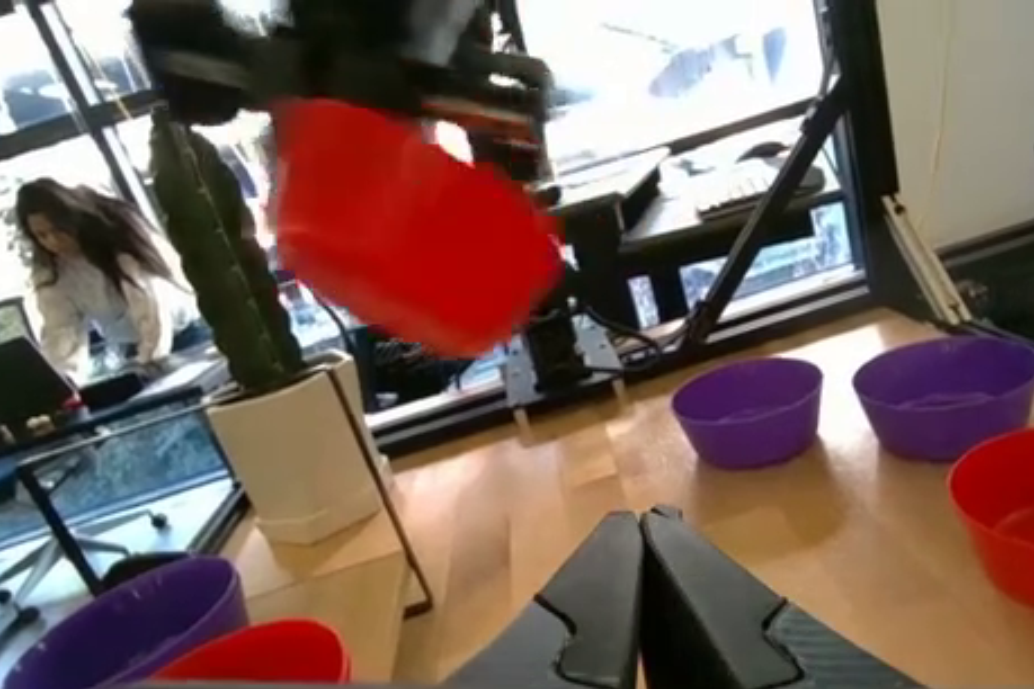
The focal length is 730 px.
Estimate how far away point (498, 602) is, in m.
0.484
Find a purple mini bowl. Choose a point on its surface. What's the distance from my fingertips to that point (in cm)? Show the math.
Where the fingertips would meet: pixel (640, 539), depth ≈ 11.0 cm
Purple mini bowl: pixel (758, 383), depth ≈ 61.6 cm
Ahead = object depth − fingertip depth = 61.6 − 11.0 = 50.6 cm
Right of the fingertips ≈ 14.6 cm
Down from the fingertips ≈ -4.3 cm
Total distance = √(ahead² + right² + down²) = √(50.6² + 14.6² + (-4.3)²) = 52.8 cm
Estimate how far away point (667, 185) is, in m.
1.518
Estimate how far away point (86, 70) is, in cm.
270.1
